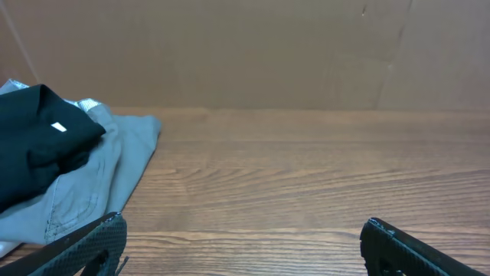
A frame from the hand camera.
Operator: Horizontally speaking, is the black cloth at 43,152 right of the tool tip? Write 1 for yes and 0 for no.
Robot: 0
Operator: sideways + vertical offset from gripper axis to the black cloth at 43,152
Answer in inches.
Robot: Left by 9.1 inches / down by 2.6 inches
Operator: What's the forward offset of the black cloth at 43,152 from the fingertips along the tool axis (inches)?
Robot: Approx. 6.9 inches
